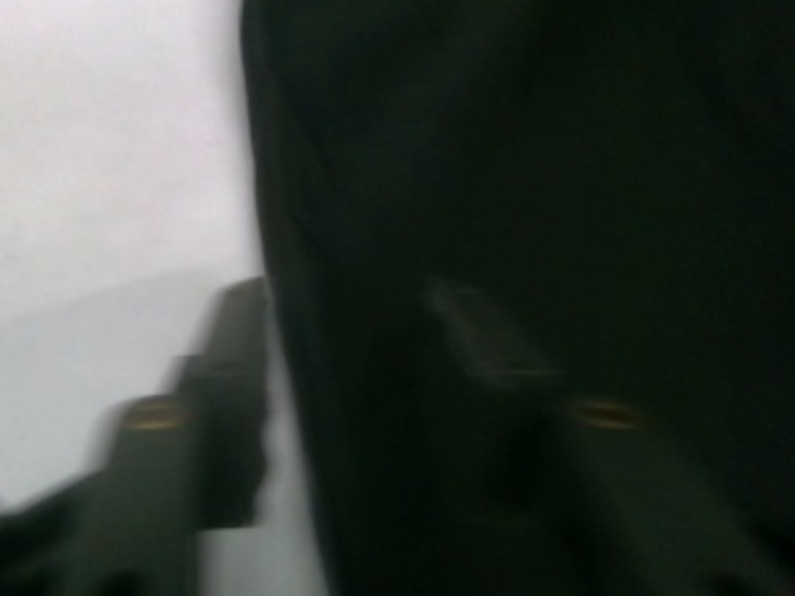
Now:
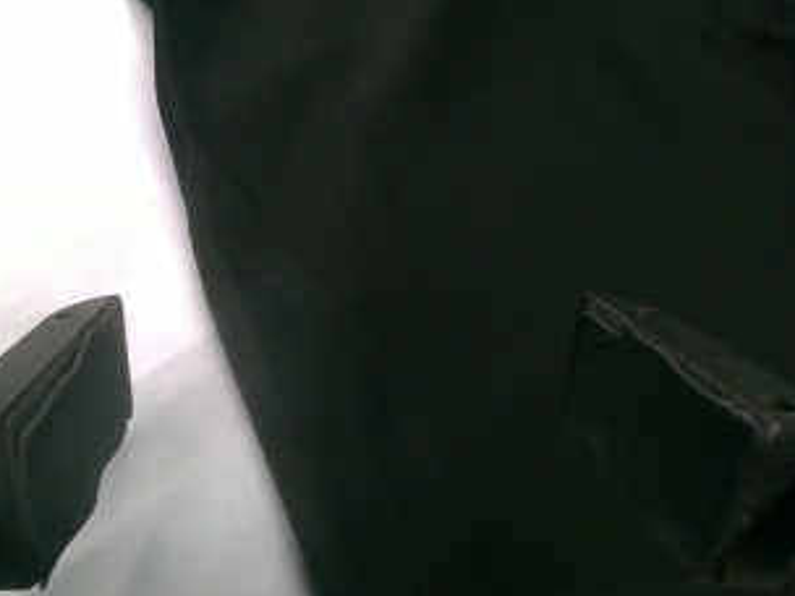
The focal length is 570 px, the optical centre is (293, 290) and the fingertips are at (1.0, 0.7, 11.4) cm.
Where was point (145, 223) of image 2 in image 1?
[207, 163]
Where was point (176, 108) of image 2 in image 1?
[261, 47]
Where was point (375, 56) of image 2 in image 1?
[470, 30]
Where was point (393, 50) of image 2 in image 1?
[489, 29]
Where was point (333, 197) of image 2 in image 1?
[407, 171]
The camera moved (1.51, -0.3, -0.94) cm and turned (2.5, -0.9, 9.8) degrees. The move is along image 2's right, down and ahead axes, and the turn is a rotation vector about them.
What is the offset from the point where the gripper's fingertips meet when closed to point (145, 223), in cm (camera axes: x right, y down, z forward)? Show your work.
Same point in image 1: (207, 163)
Lens distortion: small
Corrected for the turn = (207, 163) rotated by (-2.5, 0.9, -9.8) degrees = (199, 205)
Disparity in x = 199 − 145 = 54 px
Pixels from centre = 199 − 293 = -94 px
Depth = (focal length × move right − pixels from centre × move ahead) / disparity = (570 × 1.51 − (-94) × (-0.94)) / 54 = (860.7 − 88.36) / 54 = 772.34 / 54 = 14.3 cm
Right of the camera = (x − centre x) × depth / focal length = (145 − 293) × 14.3 / 570 = -3.7 cm
Down from the camera = (y − centre y) × depth / focal length = (223 − 290) × 14.3 / 570 = -1.7 cm
From the fingertips = (right, down, depth) − fingertips = (-3.7, -1.7, 14.3) − (1.0, 0.7, 11.4) = (-4.7, -2.4, 2.9) cm
Between the fingers? no
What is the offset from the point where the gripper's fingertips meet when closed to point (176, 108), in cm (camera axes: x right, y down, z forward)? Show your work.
Same point in image 1: (261, 47)
Lens distortion: small
Corrected for the turn = (261, 47) rotated by (-2.5, 0.9, -9.8) degrees = (232, 84)
Disparity in x = 232 − 176 = 56 px
Pixels from centre = 232 − 293 = -61 px
Depth = (focal length × move right − pixels from centre × move ahead) / disparity = (570 × 1.51 − (-61) × (-0.94)) / 56 = (860.7 − 57.34) / 56 = 803.36 / 56 = 14.3 cm
Right of the camera = (x − centre x) × depth / focal length = (176 − 293) × 14.3 / 570 = -2.9 cm
Down from the camera = (y − centre y) × depth / focal length = (108 − 290) × 14.3 / 570 = -4.6 cm
From the fingertips = (right, down, depth) − fingertips = (-2.9, -4.6, 14.3) − (1.0, 0.7, 11.4) = (-3.9, -5.3, 2.9) cm
Between the fingers? no
